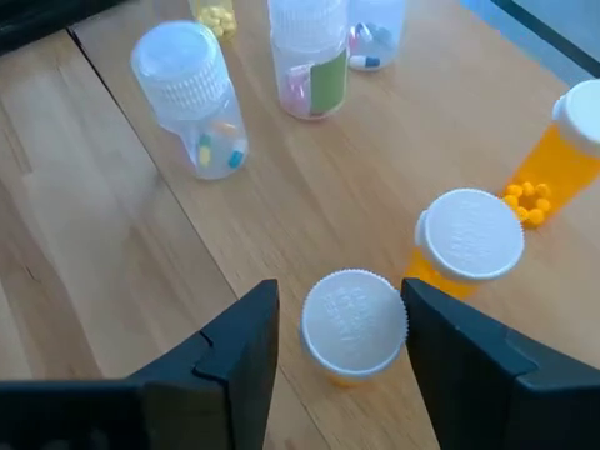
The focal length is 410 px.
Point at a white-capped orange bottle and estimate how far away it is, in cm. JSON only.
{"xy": [355, 321], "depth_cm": 9.5}
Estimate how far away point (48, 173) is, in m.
0.370
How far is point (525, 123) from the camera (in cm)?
20.0
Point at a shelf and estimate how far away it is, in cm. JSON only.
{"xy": [313, 188], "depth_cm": 18.7}
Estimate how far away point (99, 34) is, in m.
0.448
